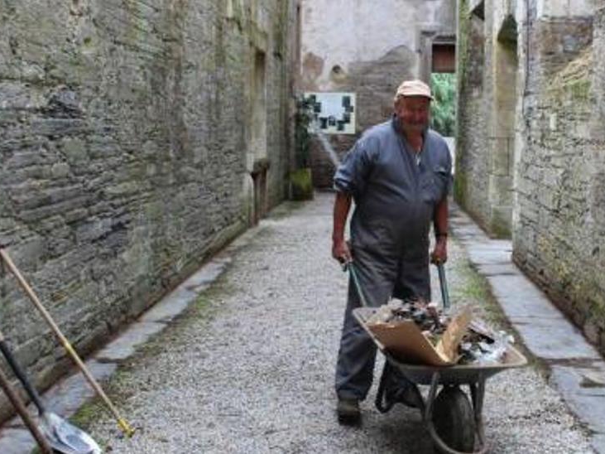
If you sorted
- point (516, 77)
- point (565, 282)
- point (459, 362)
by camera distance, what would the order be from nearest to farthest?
point (459, 362) → point (565, 282) → point (516, 77)

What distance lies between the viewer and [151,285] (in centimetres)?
751

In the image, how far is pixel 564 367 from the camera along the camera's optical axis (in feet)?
18.4

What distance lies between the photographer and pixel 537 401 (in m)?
4.96

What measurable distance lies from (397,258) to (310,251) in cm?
609

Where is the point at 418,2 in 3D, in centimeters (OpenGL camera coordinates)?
(227, 439, -1913)

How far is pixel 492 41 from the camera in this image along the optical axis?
1193 cm

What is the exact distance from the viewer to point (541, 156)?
8.32 metres

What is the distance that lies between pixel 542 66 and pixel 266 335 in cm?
375

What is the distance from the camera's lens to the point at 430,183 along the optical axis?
4594 millimetres

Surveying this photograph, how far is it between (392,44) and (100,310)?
46.1ft

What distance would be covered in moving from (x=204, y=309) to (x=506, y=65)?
5.88m

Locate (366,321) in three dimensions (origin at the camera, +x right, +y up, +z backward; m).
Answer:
(0.27, -0.40, -4.14)

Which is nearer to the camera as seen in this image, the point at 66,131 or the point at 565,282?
the point at 66,131

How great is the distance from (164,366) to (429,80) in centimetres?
1456

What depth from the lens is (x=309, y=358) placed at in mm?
5963

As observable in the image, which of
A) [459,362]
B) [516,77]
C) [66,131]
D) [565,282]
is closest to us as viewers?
[459,362]

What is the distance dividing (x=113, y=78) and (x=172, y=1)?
5.85ft

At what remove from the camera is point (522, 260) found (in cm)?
911

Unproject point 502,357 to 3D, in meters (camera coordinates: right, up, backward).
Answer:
(0.80, -0.52, -3.88)

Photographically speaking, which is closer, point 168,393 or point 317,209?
point 168,393

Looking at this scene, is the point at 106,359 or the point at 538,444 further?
the point at 106,359

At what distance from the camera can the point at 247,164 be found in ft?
39.9
